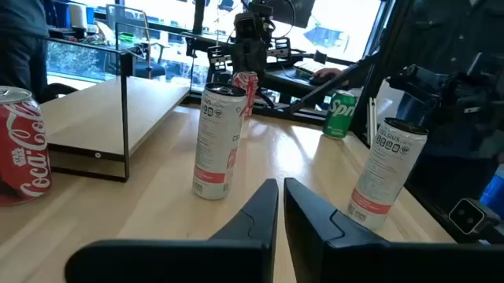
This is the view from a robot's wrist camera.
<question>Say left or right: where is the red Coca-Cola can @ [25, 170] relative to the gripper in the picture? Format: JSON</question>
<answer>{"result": "left"}</answer>
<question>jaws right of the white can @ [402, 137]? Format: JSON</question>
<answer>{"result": false}</answer>
